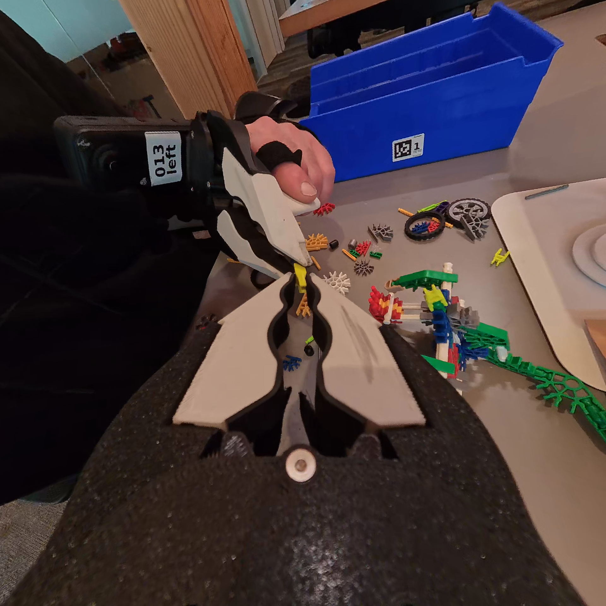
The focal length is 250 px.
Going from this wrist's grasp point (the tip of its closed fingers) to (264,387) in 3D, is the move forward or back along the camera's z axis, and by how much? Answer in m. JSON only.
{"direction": "back", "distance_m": 0.081}

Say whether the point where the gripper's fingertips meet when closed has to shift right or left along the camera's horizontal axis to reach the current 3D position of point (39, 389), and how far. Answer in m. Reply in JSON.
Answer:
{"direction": "left", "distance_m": 0.200}

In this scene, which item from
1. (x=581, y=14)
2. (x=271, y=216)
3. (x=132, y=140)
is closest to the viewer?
(x=271, y=216)

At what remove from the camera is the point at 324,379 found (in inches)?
2.94

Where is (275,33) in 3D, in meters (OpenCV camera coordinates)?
(-0.410, -4.040, 3.818)

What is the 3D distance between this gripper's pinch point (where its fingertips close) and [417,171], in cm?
32.5

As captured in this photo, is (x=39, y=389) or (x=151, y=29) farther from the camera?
(x=151, y=29)

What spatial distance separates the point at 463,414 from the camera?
0.216 feet

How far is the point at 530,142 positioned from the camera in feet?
1.106

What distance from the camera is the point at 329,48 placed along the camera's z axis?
1806 mm

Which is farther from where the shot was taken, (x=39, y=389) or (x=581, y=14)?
(x=581, y=14)

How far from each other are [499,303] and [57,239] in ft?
1.276

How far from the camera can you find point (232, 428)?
0.206 ft

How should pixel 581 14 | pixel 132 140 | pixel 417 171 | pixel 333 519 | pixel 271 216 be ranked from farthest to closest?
pixel 581 14
pixel 417 171
pixel 132 140
pixel 271 216
pixel 333 519

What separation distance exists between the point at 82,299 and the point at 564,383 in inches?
14.88

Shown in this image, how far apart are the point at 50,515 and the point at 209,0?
1.722 metres

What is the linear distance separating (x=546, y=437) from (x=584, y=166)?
1.029ft

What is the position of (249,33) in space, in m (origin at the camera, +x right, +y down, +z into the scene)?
(-0.712, -3.560, 3.364)

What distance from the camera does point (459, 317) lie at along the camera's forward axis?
6.15 inches

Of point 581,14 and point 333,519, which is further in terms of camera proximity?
point 581,14

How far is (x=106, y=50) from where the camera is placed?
2212 millimetres

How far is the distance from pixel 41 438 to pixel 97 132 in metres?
0.230

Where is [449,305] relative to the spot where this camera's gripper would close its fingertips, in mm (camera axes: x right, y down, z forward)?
(89, 16, 3)

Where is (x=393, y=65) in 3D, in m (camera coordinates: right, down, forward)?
(0.151, -0.398, 0.426)

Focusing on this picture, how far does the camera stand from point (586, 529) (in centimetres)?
14.8

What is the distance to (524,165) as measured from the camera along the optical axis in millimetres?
318

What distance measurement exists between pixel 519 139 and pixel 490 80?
112mm
